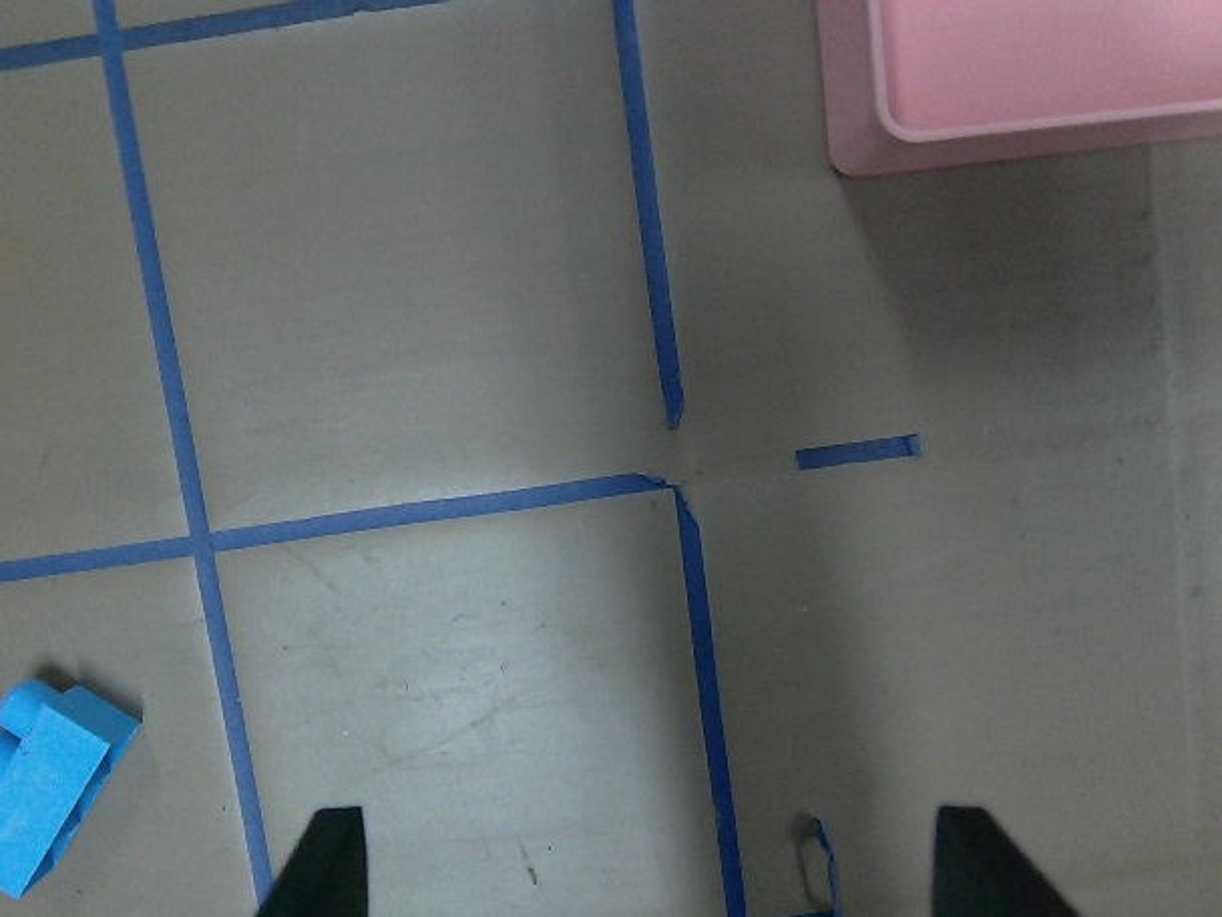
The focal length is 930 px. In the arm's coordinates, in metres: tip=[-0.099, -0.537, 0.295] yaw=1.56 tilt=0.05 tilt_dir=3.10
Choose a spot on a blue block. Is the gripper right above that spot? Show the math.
Blue block: at (41, 773)
Where the gripper would land: (613, 561)
Gap right in the image ≈ -0.277 m
Gap up in the image ≈ -0.091 m
Image right, in the arm's axes = (cos(yaw), sin(yaw)) = (cos(1.56), sin(1.56)) = (0.011, 1.000)
Image up, in the arm's axes = (-sin(yaw), cos(yaw)) = (-1.000, 0.011)
Move = gap right * image right + gap up * image up = -0.277 * (0.011, 1.000) + (-0.091) * (-1.000, 0.011) = (0.088, -0.278) m
Target = tip + move = (-0.099, -0.537) + (0.088, -0.278) = (-0.011, -0.815) m
Length of the move = sqrt(0.088^2 + (-0.278)^2) = 0.292 m
Lined up (within 0.02 m)? 0.292 >= 0.02, so no
